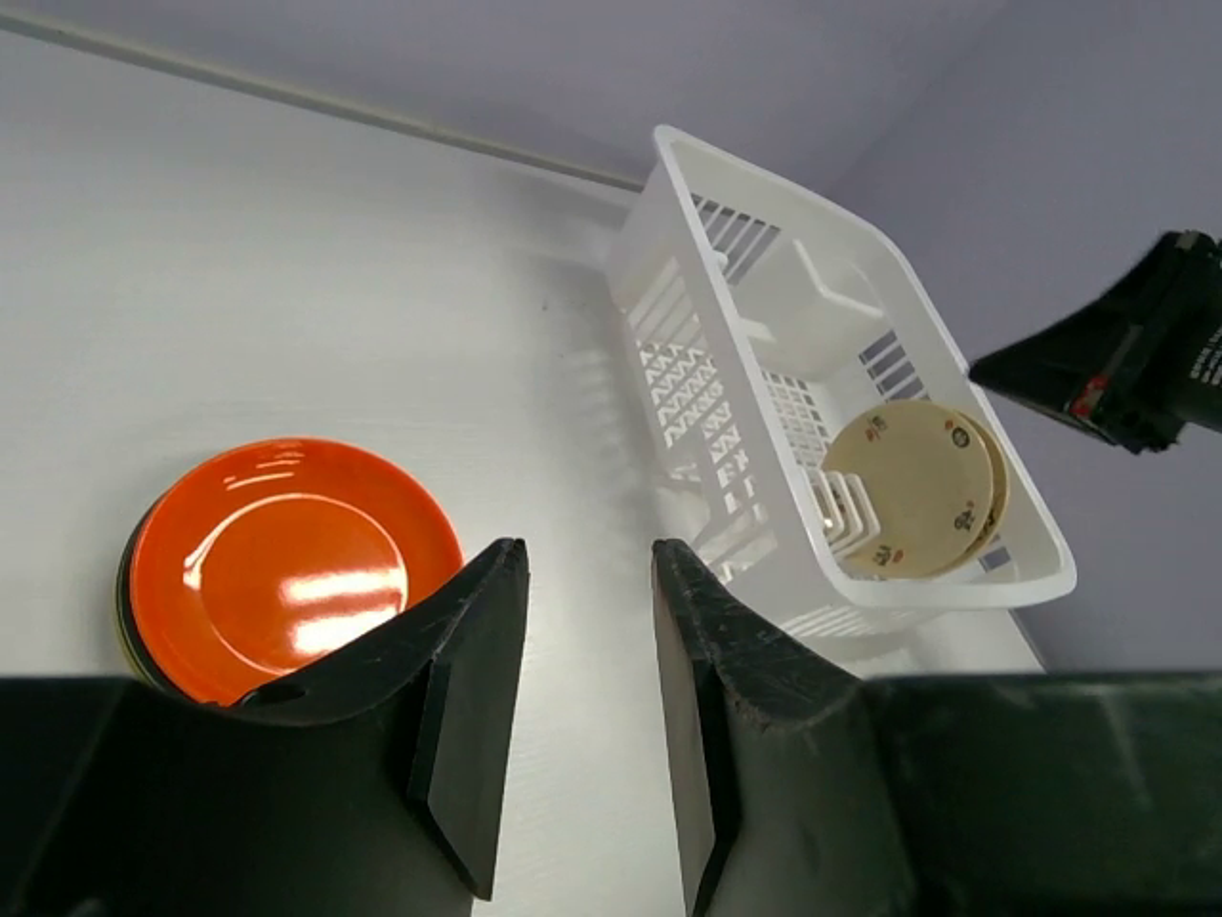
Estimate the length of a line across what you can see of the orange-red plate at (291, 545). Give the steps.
Actual span ≈ 14.0 cm
Edge pixels: (138, 628), (409, 478)
Apparent span = √((409 − 138)² + (628 − 478)²) = 310 px
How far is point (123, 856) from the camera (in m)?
0.04
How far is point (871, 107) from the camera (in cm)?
88.8
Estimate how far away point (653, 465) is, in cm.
59.4
